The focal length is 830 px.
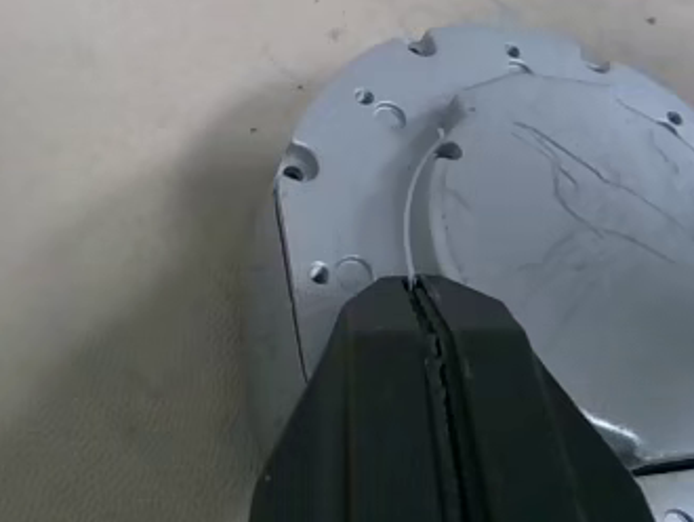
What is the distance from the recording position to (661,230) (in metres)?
0.12

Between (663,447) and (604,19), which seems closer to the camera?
(663,447)

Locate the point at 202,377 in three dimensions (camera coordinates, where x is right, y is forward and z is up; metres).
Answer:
(-0.022, 0.124, -0.017)

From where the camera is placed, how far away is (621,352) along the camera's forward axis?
0.11 m

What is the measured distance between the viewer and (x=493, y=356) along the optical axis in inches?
2.94

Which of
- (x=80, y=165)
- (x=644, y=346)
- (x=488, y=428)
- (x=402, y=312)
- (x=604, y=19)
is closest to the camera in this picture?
(x=488, y=428)

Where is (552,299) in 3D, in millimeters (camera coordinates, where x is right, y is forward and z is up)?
(27, 109, -5)

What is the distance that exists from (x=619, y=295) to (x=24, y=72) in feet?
0.34

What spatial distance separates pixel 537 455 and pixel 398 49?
8.1 cm

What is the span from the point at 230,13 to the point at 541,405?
119 millimetres

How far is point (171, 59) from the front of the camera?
0.15 metres

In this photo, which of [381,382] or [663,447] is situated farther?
[663,447]

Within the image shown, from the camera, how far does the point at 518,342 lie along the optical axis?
0.259 ft

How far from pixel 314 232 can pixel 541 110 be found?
0.04 metres

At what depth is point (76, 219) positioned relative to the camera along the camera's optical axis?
13.0 centimetres

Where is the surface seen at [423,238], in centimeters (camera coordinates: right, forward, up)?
(1.0, 10.8, 0.3)

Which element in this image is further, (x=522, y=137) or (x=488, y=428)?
(x=522, y=137)

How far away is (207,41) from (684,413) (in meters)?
0.11

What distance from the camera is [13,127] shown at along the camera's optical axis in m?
0.13

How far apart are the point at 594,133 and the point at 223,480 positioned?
77 millimetres

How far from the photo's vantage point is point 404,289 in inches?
3.96

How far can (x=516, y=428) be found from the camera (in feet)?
0.21

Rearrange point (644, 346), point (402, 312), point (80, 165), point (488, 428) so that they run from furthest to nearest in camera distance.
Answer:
point (80, 165), point (644, 346), point (402, 312), point (488, 428)
